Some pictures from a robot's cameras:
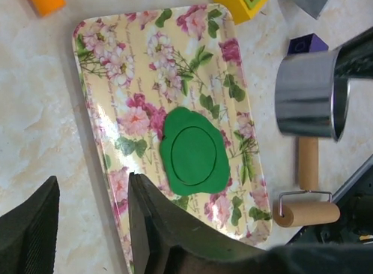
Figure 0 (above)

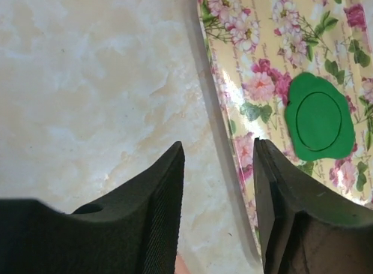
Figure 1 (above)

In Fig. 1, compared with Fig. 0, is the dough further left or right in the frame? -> right
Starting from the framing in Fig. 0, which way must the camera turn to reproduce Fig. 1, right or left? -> left
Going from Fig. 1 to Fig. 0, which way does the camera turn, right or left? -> right
